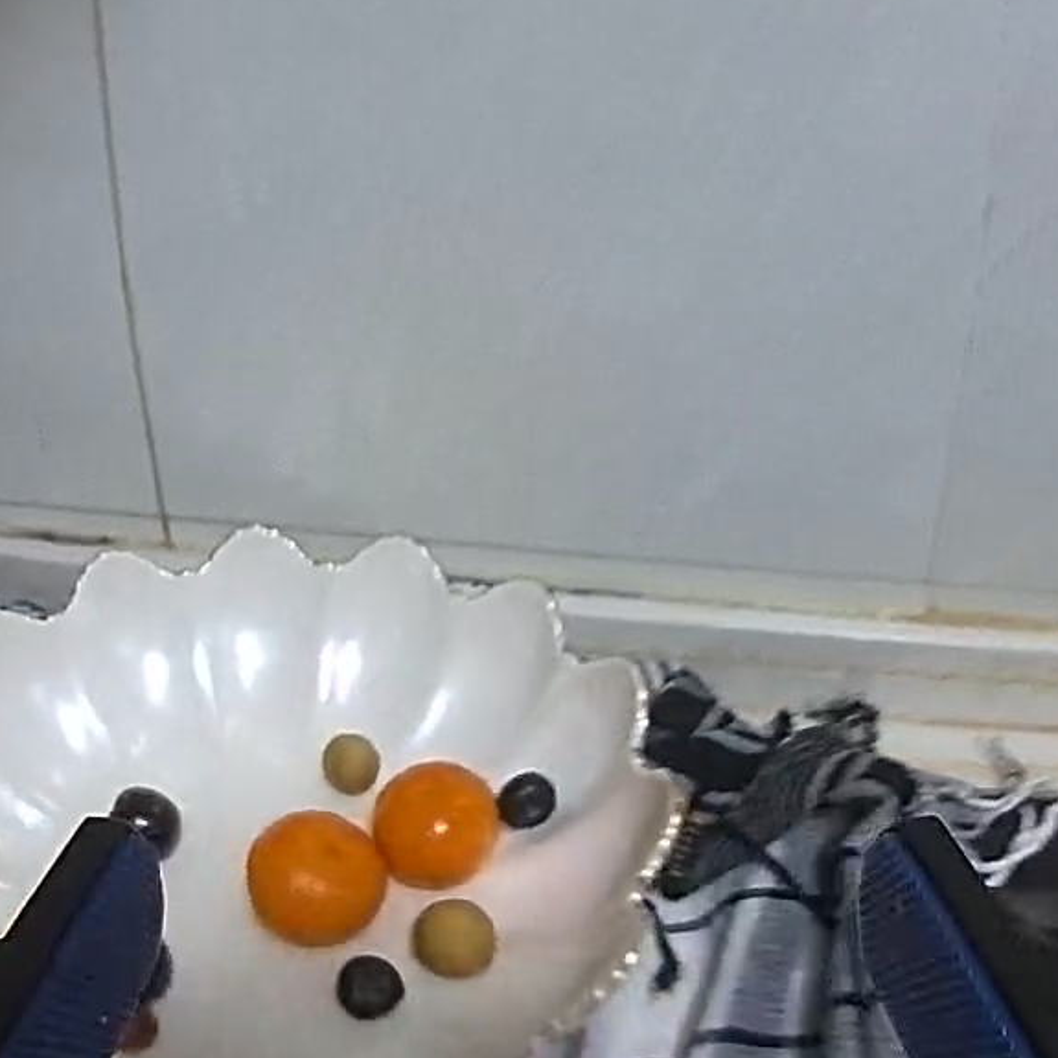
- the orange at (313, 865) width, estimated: 4.6 cm
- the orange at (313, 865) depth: 35.3 cm
